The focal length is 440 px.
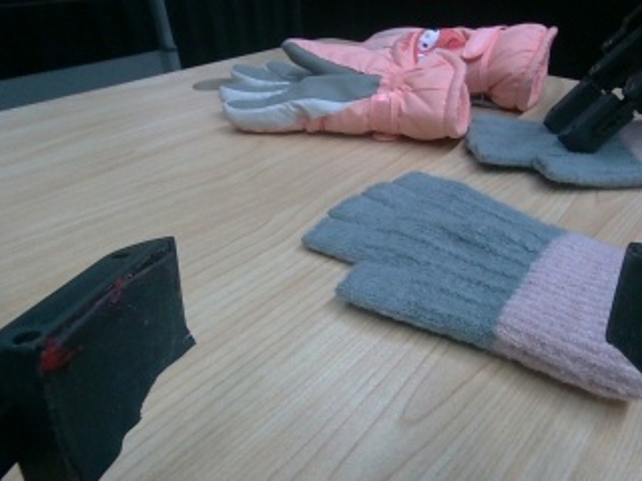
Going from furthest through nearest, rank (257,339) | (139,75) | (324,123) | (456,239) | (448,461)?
(139,75) > (324,123) > (456,239) > (257,339) > (448,461)

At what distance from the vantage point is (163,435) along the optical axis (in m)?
0.14

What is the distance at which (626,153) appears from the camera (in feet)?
0.86

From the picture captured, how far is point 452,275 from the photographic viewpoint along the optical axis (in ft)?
0.59

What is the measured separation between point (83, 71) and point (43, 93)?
14.4 centimetres

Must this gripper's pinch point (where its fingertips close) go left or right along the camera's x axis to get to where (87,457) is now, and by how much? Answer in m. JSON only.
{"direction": "left", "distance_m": 0.052}

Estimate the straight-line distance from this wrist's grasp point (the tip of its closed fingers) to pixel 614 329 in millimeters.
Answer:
51

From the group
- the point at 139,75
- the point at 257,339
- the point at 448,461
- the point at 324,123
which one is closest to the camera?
the point at 448,461

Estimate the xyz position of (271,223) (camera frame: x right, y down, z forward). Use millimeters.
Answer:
(-27, -9, 243)

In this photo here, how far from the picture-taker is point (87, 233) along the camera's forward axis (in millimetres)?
247

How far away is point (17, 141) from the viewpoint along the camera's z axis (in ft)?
1.21

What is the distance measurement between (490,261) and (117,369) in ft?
0.51

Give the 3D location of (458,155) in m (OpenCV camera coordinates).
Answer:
(0.098, -0.061, 0.303)

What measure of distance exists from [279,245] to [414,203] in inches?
2.95

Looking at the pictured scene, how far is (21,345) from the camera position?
0.06 meters

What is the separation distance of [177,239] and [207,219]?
22 millimetres

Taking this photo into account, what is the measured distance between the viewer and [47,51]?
4.664ft

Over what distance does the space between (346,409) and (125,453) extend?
70mm

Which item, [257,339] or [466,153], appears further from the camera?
[466,153]

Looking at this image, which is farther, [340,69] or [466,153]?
[340,69]

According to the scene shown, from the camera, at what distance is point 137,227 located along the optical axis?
249mm

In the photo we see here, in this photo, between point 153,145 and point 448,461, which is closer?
point 448,461

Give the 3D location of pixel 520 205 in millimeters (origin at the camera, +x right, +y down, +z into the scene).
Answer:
(116, -20, 244)

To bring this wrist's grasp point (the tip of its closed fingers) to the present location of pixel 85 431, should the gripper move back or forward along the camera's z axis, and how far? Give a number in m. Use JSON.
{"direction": "back", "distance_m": 0.047}

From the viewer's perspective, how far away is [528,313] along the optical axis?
154 millimetres

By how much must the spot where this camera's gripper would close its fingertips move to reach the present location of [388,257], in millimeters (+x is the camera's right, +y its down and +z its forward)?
(12, 0, 85)

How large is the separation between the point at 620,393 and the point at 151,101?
44.4 centimetres
